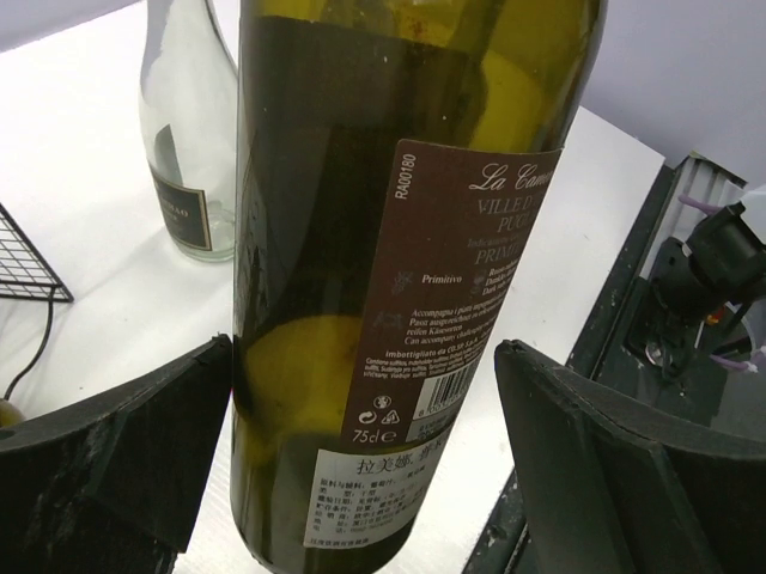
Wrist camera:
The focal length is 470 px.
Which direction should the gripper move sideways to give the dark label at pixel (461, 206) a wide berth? left
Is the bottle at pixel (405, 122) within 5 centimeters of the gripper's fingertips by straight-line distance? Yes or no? No.
